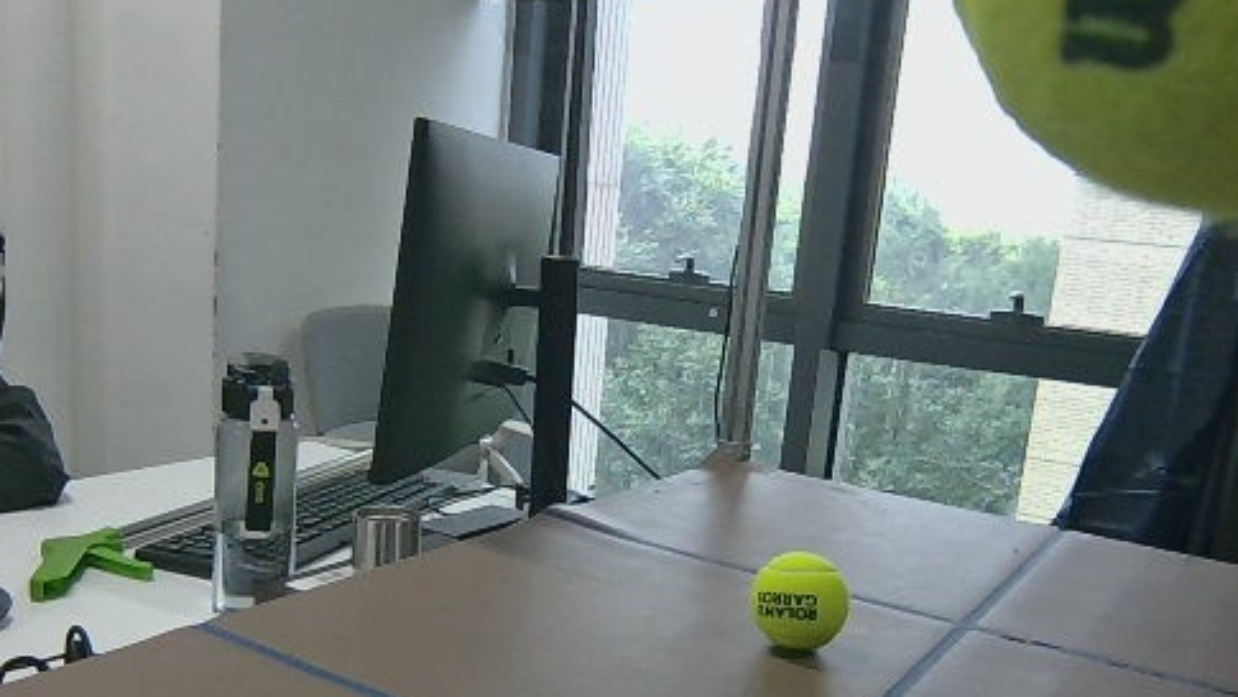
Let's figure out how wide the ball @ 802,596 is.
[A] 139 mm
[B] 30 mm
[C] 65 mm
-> C
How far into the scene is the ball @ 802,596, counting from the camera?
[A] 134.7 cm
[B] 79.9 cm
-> B
